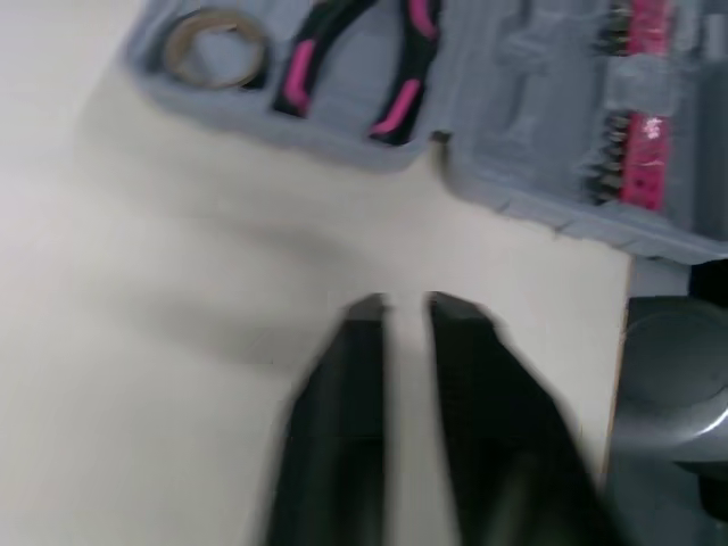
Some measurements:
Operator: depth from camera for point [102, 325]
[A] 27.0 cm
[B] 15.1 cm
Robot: [B] 15.1 cm
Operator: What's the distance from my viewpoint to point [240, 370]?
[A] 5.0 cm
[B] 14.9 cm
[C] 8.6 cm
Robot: [B] 14.9 cm
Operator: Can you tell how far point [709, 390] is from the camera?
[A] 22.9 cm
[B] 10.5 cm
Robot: [A] 22.9 cm
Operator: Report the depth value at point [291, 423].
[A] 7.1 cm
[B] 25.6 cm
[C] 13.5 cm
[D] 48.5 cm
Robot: [A] 7.1 cm
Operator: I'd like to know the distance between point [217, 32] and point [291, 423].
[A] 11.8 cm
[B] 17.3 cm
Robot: [B] 17.3 cm
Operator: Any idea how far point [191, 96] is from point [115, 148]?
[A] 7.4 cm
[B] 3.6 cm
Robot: [B] 3.6 cm
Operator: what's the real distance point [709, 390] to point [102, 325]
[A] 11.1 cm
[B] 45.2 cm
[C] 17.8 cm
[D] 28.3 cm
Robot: [D] 28.3 cm
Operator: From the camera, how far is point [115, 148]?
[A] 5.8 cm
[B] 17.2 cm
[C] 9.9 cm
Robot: [B] 17.2 cm
